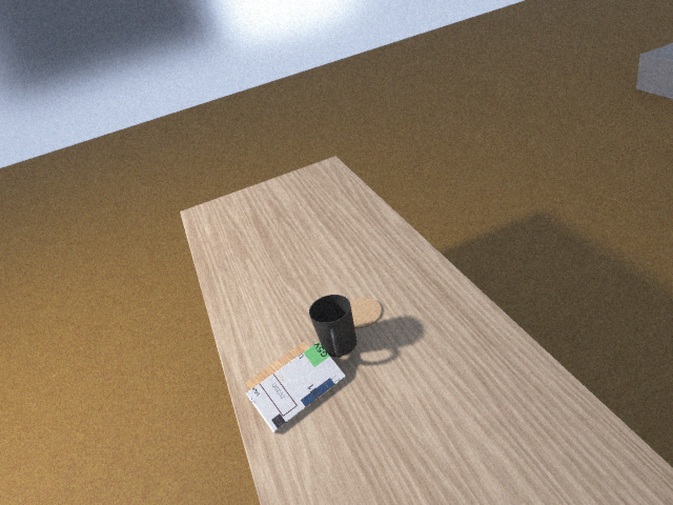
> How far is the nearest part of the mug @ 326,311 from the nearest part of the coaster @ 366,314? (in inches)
0.4in.
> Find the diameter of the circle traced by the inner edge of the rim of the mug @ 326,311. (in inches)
3.1in.
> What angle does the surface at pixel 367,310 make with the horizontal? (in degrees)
0°.
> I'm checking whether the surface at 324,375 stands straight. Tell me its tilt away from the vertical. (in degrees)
58°.
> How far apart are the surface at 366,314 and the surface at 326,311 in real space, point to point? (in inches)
3.9in.
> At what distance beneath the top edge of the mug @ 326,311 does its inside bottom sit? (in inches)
3.6in.
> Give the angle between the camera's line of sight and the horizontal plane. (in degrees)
34°.
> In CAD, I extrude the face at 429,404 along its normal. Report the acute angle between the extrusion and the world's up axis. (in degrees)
0°.
